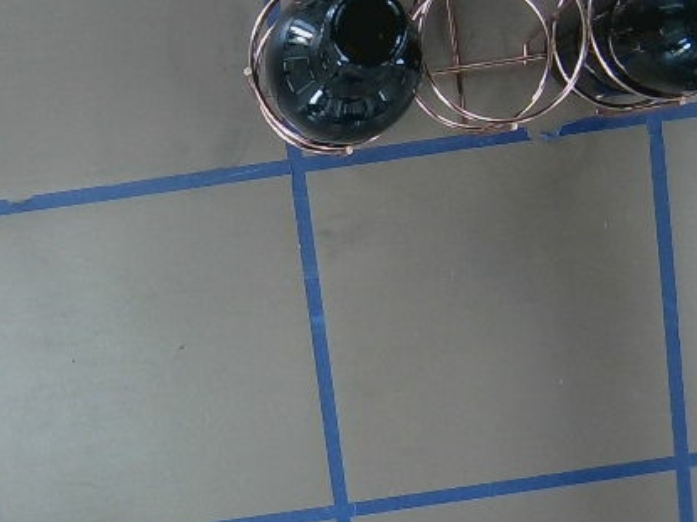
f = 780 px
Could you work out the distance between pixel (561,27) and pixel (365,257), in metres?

Close to 0.186 m.

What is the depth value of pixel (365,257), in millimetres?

The camera is 521 mm from pixel (365,257).

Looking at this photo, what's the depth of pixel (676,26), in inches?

About 13.9 in from the camera.

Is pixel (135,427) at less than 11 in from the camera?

nope

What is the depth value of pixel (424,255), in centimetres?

It's about 52.3 cm away.

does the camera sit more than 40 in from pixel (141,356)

nope

